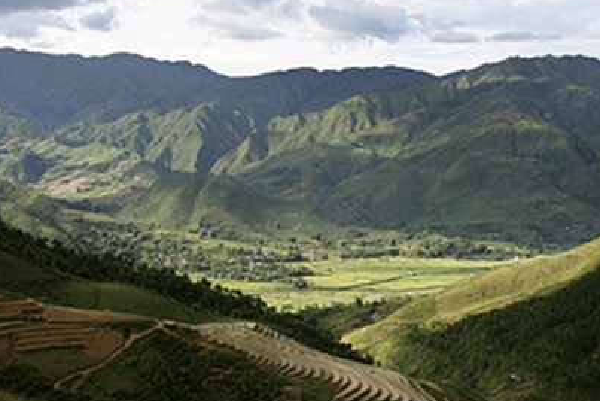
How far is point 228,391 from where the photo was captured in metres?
77.9

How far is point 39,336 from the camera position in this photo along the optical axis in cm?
7760

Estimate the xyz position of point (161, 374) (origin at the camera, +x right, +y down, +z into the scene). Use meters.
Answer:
(-14.83, 18.68, 76.62)

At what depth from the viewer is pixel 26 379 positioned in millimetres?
68231

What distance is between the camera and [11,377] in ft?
221

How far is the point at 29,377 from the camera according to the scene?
6862 centimetres

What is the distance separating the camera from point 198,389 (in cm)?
7671

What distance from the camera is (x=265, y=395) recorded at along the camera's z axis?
79.2 meters

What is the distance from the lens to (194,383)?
7708 centimetres

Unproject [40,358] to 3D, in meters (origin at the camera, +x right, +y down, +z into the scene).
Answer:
(-26.88, 16.40, 73.68)

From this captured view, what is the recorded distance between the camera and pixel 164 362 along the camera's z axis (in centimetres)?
7809

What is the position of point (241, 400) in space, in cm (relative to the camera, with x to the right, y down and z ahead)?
(-625, 2144, 7717)
